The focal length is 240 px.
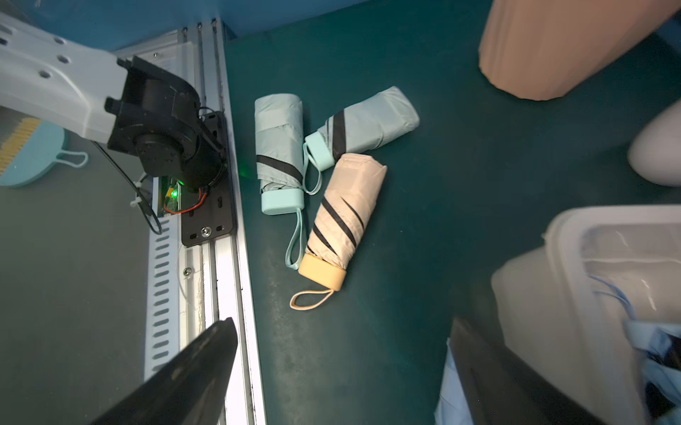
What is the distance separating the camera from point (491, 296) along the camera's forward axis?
0.276 metres

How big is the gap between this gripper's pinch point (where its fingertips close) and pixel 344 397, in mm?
211

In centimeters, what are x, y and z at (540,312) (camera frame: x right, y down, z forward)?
(16.1, 8.3, 19.1)

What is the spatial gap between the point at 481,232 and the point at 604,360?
7.15 inches

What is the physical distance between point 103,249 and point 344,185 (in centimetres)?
34.3

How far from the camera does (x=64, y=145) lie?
0.391 metres

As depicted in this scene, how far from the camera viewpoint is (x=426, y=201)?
0.324 metres

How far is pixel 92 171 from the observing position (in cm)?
37.3

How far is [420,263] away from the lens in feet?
0.970

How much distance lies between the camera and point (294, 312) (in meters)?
0.285

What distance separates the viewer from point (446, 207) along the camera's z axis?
31.9cm

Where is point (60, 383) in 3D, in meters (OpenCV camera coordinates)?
(-0.320, 0.193, 0.273)

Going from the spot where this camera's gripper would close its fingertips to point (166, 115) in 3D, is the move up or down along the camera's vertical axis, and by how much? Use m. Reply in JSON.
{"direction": "up", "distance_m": 0.127}

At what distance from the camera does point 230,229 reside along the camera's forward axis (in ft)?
1.031

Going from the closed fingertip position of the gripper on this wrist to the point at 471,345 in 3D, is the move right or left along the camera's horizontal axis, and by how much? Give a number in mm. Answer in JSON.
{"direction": "right", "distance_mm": 40}

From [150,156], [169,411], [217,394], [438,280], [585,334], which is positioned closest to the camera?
[169,411]

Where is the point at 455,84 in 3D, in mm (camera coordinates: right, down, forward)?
(190, -181, 392)

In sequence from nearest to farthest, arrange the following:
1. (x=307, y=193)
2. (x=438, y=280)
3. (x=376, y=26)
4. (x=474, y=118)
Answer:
1. (x=438, y=280)
2. (x=307, y=193)
3. (x=474, y=118)
4. (x=376, y=26)

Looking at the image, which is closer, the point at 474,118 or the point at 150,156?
the point at 150,156

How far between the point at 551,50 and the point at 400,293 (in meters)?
0.325

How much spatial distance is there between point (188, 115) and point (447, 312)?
1.119ft

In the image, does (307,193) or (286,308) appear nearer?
(286,308)

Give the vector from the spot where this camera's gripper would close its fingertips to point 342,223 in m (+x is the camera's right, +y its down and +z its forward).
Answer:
(-0.001, -0.029, 0.185)

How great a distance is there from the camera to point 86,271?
31.8 cm

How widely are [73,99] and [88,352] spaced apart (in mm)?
275

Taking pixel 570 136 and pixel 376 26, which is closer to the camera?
pixel 570 136

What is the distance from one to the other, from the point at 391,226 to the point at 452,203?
8.7 cm
